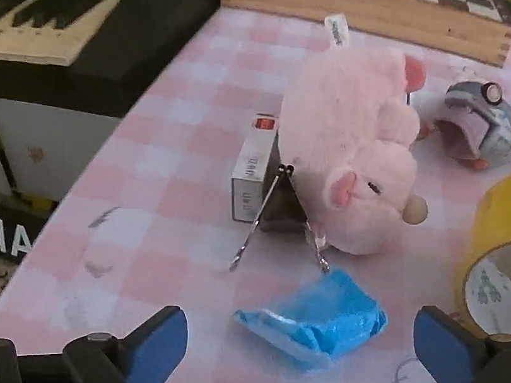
Is the pink plush pig too wide to fit between the fingers when they open to 0.087 m? No.
The small white box at (250,171) is fixed in place; which horizontal direction should the pink plush pig be shifted to reach it? Left.
Compared with the small white box at (250,171), is the blue plastic packet down or up in the picture? Down.
Measured against the small white box at (250,171), does the blue plastic packet sit left or right in the frame? Right.
Say whether the pink plush pig appears up or down from the blue plastic packet in the image. Up.
